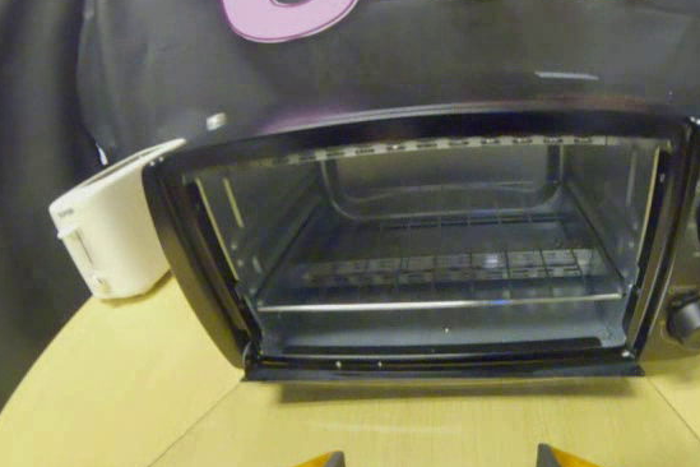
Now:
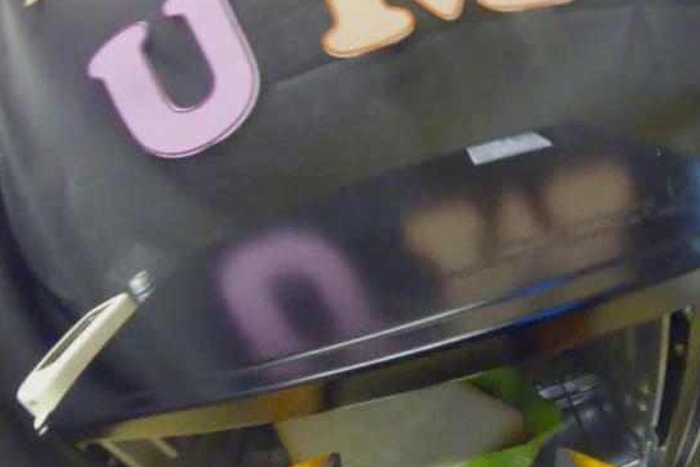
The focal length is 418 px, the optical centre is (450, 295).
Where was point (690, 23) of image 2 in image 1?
out of view
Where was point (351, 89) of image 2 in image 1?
[436, 21]
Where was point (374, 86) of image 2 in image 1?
[456, 22]
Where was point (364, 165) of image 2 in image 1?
[426, 84]
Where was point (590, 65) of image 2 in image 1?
[641, 52]
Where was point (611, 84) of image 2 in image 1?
[653, 72]
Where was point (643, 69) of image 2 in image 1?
[685, 67]
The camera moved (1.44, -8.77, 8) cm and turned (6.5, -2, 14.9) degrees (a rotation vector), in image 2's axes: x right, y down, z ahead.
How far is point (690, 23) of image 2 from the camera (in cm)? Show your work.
In image 1: out of view, so can't triangulate
Depth ≈ 41.8 cm
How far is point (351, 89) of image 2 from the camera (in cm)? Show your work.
In image 1: (436, 21)
Lens distortion: too large to triangulate
Depth ≈ 47.3 cm
